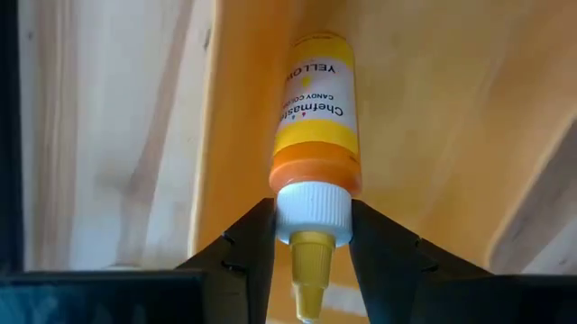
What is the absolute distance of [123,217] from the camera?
0.709 feet

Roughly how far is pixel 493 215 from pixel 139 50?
24.4cm

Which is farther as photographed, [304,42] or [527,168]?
[527,168]

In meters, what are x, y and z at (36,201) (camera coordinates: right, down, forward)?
(-0.190, 0.028, 0.216)

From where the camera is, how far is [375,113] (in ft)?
0.55

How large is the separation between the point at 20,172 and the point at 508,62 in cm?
31.8

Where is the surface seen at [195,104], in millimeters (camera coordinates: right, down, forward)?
(-58, -36, 178)

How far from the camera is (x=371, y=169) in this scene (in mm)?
183

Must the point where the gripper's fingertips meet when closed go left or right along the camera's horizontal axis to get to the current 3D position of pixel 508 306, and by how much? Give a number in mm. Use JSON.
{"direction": "right", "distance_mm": 20}

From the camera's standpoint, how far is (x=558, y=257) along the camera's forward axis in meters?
0.20

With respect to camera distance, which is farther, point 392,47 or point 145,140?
point 145,140

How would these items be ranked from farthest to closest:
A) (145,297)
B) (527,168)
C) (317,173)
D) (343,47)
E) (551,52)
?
(527,168), (551,52), (343,47), (317,173), (145,297)

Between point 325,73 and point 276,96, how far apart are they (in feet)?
0.17

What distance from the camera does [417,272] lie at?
0.199ft

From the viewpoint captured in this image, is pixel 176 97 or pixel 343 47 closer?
pixel 343 47

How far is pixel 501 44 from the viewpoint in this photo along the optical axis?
0.15m

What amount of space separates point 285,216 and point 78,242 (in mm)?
220

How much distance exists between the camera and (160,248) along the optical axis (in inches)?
8.86

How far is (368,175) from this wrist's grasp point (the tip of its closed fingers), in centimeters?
8.5

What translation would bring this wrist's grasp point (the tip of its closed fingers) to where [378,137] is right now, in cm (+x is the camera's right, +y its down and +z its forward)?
(4.2, -3.5, 6.5)

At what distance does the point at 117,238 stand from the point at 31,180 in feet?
0.24

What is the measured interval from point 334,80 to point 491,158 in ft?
0.41

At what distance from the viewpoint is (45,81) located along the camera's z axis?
7.05 inches

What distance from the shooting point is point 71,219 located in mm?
220

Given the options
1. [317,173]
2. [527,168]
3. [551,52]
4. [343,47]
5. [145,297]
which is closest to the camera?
[145,297]

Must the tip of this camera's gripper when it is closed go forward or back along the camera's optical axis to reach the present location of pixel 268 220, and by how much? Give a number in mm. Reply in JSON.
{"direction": "back", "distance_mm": 25}

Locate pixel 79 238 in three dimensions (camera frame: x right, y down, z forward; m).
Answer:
(-0.165, 0.058, 0.227)
